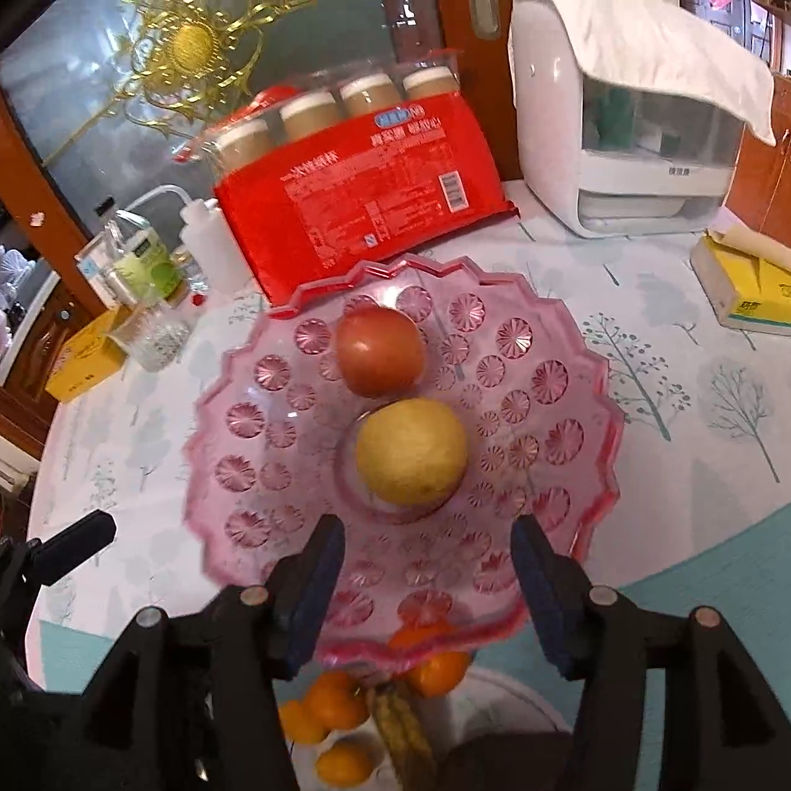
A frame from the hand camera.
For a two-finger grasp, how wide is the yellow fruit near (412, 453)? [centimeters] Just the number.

6.7

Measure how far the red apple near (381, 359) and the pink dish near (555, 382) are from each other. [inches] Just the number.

4.4

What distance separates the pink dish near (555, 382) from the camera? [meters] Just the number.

0.228

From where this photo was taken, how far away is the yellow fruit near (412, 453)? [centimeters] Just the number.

20.9

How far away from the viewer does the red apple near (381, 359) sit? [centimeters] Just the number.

23.8

